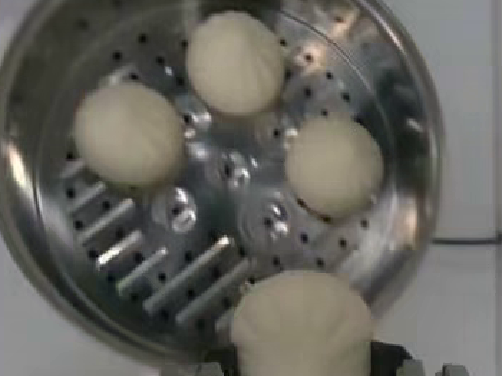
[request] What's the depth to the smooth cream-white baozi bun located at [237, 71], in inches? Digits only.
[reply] 13.4
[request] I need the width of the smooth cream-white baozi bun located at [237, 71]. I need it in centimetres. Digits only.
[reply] 7.1
